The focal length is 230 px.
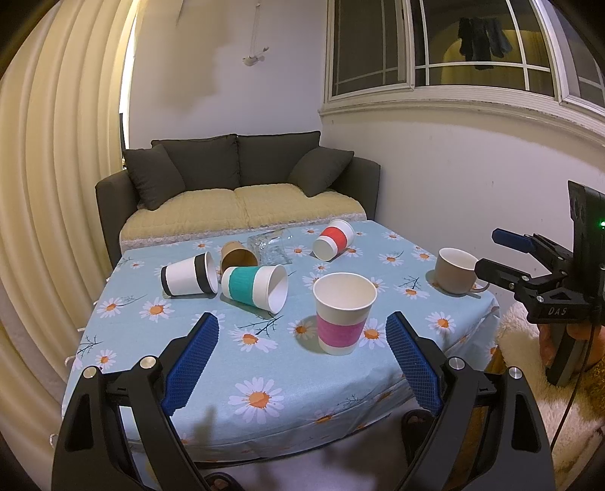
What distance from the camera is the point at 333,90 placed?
1336mm

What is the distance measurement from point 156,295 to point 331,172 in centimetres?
102.8

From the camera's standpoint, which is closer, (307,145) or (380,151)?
(380,151)

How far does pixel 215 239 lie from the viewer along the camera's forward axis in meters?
0.60

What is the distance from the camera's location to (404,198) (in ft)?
3.24

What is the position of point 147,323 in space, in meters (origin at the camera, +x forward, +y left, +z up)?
(0.299, 0.250, -0.114)

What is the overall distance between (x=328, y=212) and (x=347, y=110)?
0.74m

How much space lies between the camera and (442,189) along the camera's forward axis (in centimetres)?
78.2

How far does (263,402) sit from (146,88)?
70.40 inches

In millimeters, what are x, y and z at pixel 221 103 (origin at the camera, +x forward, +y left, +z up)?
(1246, 552, 989)

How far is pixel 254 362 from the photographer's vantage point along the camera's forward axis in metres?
0.27

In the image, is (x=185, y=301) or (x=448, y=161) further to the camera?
(x=448, y=161)

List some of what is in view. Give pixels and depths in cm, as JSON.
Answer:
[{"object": "upright pink-banded paper cup", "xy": [343, 314], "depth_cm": 24.0}, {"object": "black-banded white cup", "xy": [189, 274], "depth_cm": 34.9}, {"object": "daisy-print desk", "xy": [264, 400], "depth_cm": 21.9}]

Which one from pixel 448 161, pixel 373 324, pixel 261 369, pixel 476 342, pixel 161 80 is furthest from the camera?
pixel 161 80

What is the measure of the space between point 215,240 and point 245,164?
91.8 cm

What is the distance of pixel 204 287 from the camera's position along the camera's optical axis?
357 mm

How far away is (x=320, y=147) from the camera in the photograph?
51.25 inches

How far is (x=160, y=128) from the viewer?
1.16m
